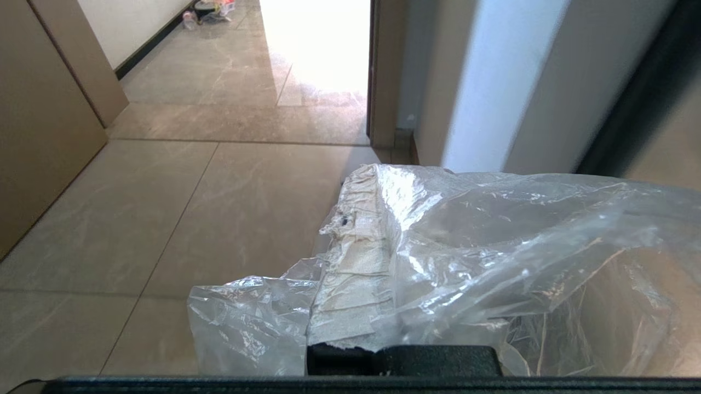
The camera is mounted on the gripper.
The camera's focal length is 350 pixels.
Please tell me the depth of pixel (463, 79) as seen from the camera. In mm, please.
Around 650 millimetres.

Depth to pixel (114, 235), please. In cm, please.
Roughly 97.6 centimetres from the viewpoint.

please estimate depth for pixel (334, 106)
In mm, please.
The depth is 1444 millimetres.

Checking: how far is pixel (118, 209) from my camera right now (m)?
It's 1.043 metres away.

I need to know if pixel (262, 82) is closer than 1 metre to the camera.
No

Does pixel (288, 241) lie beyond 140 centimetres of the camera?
No

